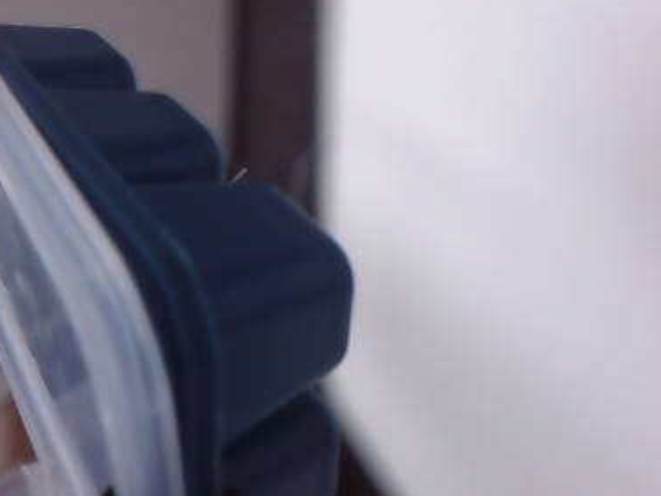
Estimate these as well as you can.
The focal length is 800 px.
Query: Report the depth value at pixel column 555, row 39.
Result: About 29.1 centimeters.
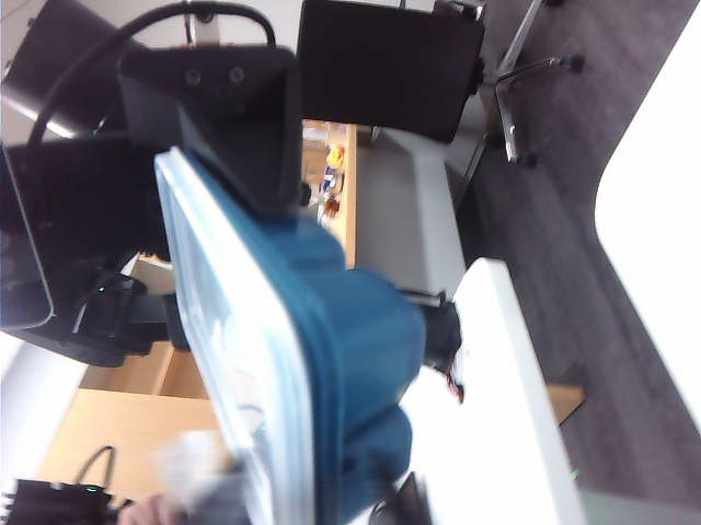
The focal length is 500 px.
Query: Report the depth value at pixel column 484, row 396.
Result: About 41.6 centimeters.
